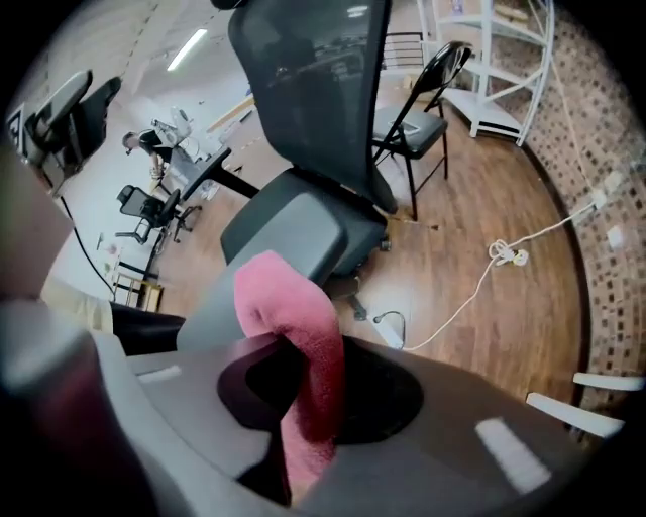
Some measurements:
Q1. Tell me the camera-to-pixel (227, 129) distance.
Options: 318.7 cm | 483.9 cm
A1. 318.7 cm

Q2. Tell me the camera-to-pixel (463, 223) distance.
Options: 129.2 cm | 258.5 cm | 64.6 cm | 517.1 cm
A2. 64.6 cm

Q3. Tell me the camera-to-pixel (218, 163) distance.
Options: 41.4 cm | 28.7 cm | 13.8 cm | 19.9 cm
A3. 41.4 cm

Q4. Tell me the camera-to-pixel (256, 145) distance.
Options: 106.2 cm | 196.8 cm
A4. 196.8 cm

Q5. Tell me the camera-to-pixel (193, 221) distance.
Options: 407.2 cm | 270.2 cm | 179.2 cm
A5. 179.2 cm

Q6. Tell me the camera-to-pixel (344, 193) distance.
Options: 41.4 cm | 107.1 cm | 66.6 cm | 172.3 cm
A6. 41.4 cm

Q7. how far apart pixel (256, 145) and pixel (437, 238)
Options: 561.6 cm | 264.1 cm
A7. 264.1 cm

